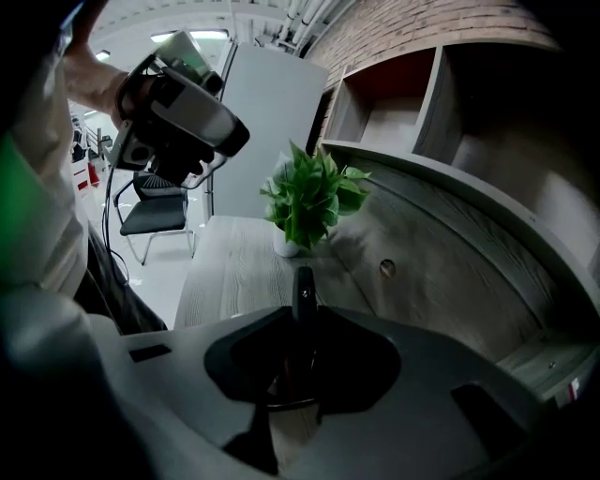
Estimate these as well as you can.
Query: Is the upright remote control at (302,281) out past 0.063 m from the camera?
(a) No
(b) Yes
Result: b
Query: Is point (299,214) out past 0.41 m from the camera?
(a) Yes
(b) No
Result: b
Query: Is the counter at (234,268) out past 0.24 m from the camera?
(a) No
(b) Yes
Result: b
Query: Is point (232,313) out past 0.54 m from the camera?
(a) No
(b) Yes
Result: a
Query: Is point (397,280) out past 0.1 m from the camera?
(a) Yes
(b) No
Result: a
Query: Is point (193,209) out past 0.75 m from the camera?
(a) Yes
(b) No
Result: a
